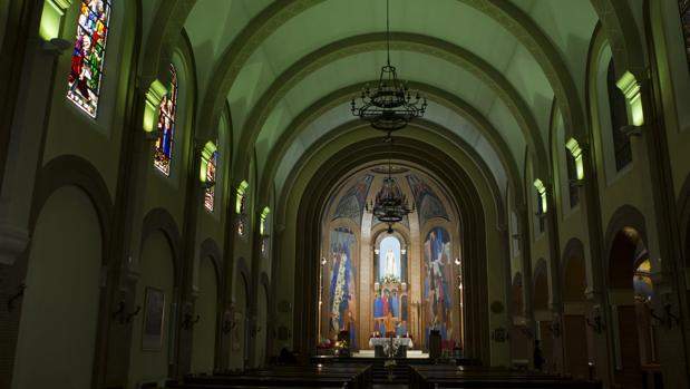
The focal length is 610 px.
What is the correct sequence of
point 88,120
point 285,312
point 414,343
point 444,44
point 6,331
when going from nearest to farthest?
1. point 6,331
2. point 88,120
3. point 444,44
4. point 285,312
5. point 414,343

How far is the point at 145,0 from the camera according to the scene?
1188cm

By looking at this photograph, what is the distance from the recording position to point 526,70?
17.9 metres

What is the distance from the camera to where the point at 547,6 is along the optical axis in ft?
48.1

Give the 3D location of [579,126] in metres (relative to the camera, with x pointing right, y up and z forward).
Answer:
(5.79, 1.68, 15.04)

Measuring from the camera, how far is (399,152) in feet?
90.5

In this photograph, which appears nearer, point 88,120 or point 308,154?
point 88,120

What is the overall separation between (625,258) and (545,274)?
567 cm

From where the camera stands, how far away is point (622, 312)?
526 inches

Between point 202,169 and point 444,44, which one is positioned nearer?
point 202,169

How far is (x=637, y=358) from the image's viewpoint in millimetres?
13047

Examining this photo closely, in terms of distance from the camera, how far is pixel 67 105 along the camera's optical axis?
9.19 metres

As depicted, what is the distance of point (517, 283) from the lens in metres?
23.1

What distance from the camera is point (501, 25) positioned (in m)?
15.8

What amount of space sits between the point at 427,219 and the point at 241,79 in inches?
823

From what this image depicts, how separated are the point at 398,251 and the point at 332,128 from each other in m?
14.6

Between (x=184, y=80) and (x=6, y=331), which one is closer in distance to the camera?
(x=6, y=331)

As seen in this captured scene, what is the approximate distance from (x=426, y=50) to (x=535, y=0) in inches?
188

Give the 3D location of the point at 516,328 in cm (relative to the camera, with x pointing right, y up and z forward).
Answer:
(665, -518, 2355)

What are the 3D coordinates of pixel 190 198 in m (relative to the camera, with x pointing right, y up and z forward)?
(-3.78, -0.11, 14.82)

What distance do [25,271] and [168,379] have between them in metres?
6.41

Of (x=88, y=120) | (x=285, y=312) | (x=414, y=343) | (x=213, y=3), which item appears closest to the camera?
(x=88, y=120)

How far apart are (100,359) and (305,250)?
16916mm
